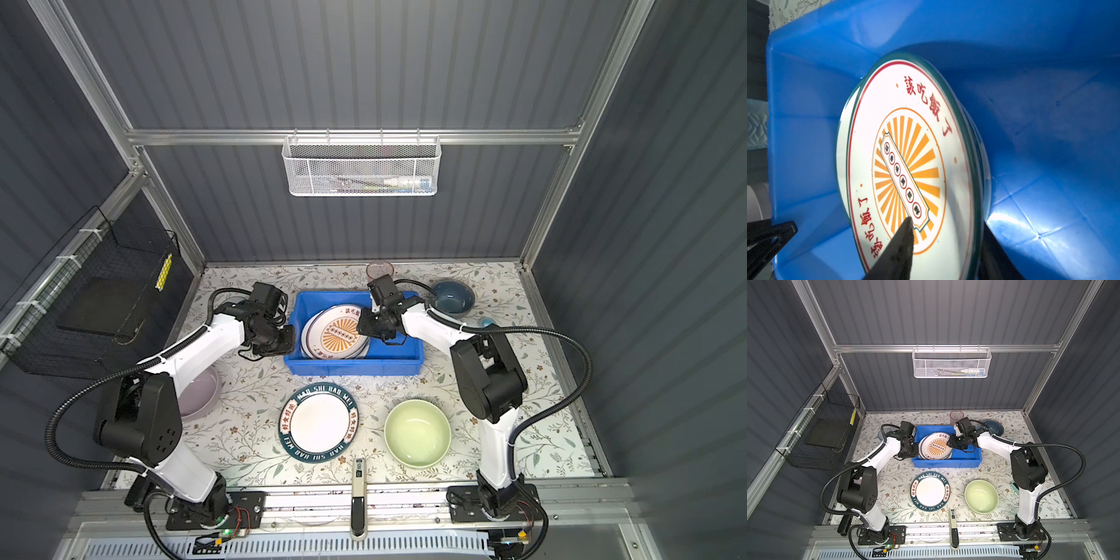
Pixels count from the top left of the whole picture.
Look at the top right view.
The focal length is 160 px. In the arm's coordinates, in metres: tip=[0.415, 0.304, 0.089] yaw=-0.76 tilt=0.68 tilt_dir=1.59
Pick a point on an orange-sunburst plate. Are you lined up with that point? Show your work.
Orange-sunburst plate: at (902, 149)
Spot straight below the gripper: (947, 221)
Gap right in the picture ≈ -0.053 m
Gap up in the picture ≈ 0.039 m
Picture right, in the arm's axes = (cos(yaw), sin(yaw)) = (cos(-0.76), sin(-0.76)) = (0.725, -0.689)
Picture up, in the arm's axes = (-sin(yaw), cos(yaw)) = (0.689, 0.725)
Move = gap right * picture right + gap up * picture up = -0.053 * (0.725, -0.689) + 0.039 * (0.689, 0.725) = (-0.012, 0.065) m
Goal = tip + move = (0.415, 0.304) + (-0.012, 0.065) = (0.403, 0.369) m
Length of the move = sqrt((-0.012)^2 + 0.065^2) = 0.066 m
Lined up (within 0.02 m)? 0.066 >= 0.02, so no
